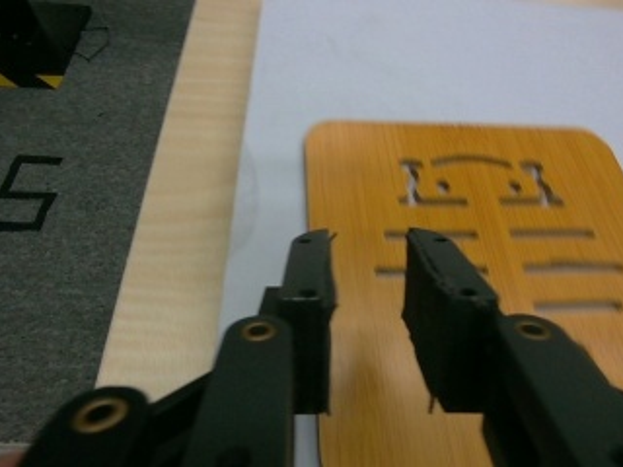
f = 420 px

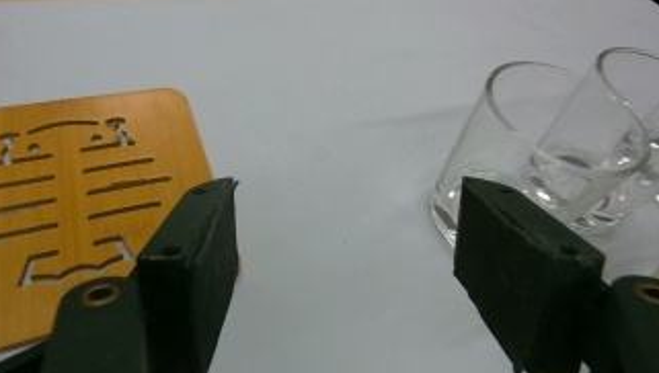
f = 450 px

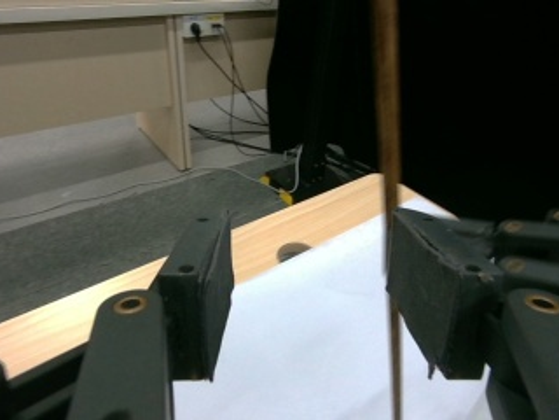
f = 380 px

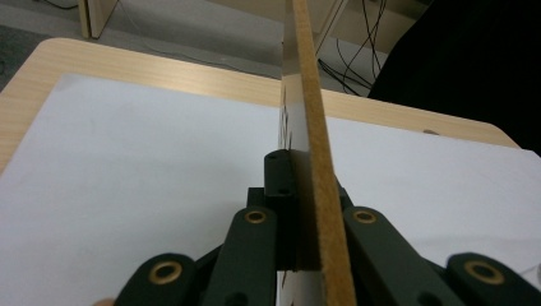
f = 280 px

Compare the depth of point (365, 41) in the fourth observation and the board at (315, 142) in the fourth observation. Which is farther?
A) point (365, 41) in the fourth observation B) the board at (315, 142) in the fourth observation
A
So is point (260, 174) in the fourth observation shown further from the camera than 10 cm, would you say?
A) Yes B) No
A
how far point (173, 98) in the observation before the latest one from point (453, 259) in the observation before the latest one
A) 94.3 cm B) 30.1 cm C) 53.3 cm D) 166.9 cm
D
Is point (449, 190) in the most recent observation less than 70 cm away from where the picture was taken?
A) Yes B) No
A
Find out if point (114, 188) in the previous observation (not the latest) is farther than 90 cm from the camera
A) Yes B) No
A
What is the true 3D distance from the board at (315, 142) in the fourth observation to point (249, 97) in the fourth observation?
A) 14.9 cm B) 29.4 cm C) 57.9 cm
B
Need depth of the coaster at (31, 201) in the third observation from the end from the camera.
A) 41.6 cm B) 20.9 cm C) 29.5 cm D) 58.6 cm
B
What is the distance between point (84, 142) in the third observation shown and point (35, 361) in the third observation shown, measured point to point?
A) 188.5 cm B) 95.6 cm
A
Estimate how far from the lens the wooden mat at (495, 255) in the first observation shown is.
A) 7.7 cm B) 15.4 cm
B
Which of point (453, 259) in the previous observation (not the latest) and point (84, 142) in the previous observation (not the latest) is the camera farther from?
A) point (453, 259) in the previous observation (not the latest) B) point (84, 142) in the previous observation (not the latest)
B
